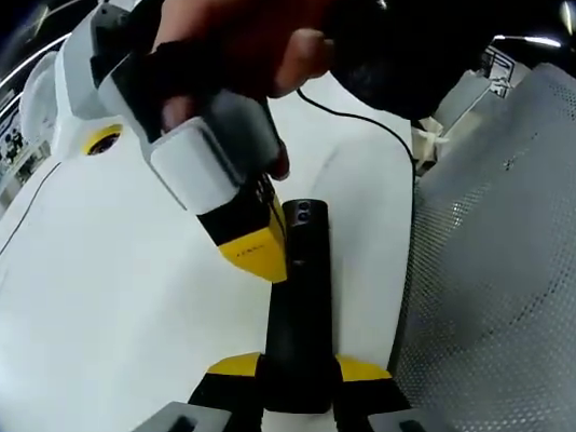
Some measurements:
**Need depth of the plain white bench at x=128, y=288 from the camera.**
0.147 m

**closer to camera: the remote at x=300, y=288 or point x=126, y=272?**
The remote at x=300, y=288

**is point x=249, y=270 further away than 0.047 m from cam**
Yes

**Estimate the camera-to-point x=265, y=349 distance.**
0.116 m

